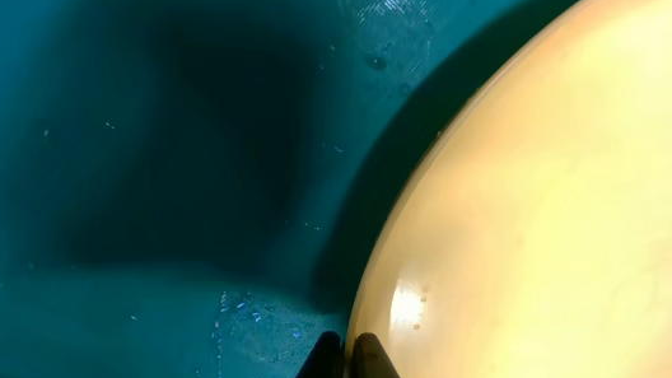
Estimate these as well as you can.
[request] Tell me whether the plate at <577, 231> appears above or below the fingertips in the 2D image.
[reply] above
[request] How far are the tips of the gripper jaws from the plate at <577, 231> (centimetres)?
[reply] 6.4
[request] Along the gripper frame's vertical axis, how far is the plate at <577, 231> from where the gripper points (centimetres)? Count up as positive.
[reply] 2.2
